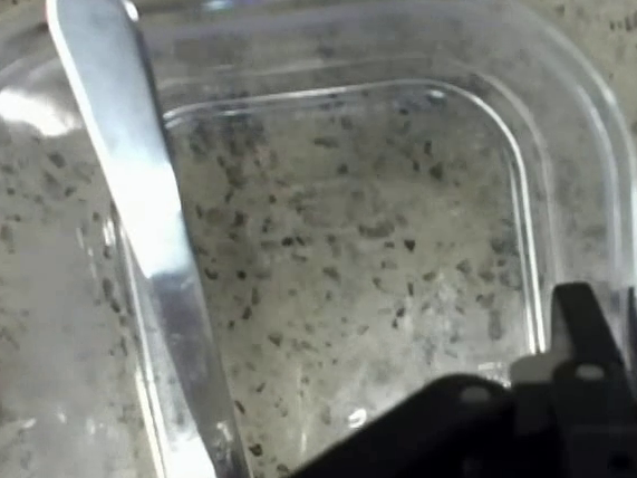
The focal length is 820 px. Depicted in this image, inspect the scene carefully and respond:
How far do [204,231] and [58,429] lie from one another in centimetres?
6.3

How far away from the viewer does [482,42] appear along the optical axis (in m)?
0.192

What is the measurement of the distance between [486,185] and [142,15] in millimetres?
89

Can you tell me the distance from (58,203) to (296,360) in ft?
0.221

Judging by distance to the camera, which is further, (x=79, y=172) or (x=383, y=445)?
(x=79, y=172)

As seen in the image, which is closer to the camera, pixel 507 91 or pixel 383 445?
pixel 383 445

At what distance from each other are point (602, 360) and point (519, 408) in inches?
0.71

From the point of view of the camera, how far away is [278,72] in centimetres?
19.9

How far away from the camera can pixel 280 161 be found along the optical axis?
0.203 metres

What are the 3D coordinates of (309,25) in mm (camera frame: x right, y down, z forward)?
(-1, -50, 197)

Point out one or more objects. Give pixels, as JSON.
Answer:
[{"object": "metal utensil", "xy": [137, 163]}]

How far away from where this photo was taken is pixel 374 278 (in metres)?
0.205

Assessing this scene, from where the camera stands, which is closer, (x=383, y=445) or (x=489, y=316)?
(x=383, y=445)

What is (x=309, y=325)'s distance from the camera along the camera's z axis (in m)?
0.209

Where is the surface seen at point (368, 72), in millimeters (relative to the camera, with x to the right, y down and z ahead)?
(12, -40, 197)

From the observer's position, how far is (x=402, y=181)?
200 millimetres

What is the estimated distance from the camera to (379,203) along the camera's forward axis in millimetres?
201

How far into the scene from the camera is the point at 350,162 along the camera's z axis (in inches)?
7.89
